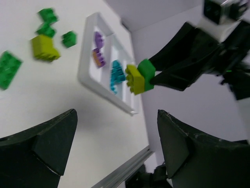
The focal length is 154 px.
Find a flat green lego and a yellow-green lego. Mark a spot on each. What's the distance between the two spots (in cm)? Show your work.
Flat green lego: pixel (8, 69), depth ≈ 26.6 cm
Yellow-green lego: pixel (45, 47), depth ≈ 31.7 cm
Offset across the image ≈ 6.6 cm
Depth offset = 31.7 − 26.6 = 5.1 cm
Straight-line distance = √(offset across the image² + depth offset²) = √(6.6² + 5.1²) = 8.3 cm
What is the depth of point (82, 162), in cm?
38.9
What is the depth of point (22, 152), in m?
0.069
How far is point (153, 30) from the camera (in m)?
0.925
